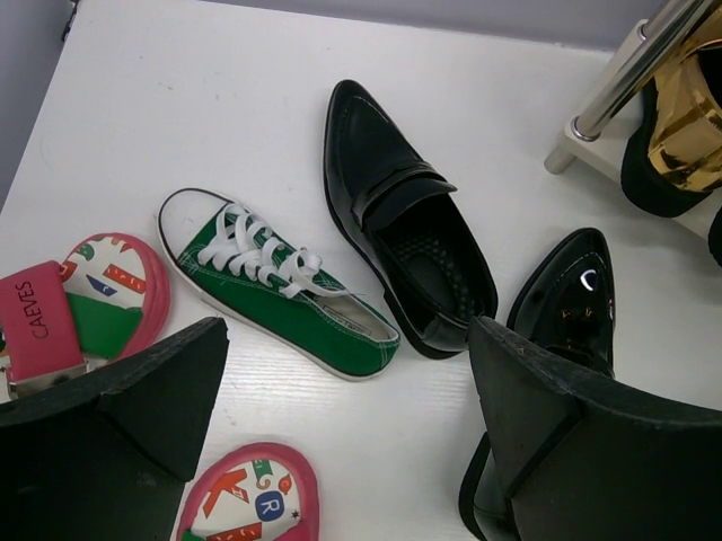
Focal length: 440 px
If the robot picked up the green sneaker, which horizontal direction would it need to carry it to reach the black loafer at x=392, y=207?
=> right
Taking the flip-flop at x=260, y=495 as reference, does the black loafer lie to the right or left of it in the picture?
=> right
Assuming the flip-flop stays put, should the green sneaker be carried down or up in the picture to reach it?
=> down
Relative to where the flip-flop is in the frame, is the black loafer up or down?
=> up
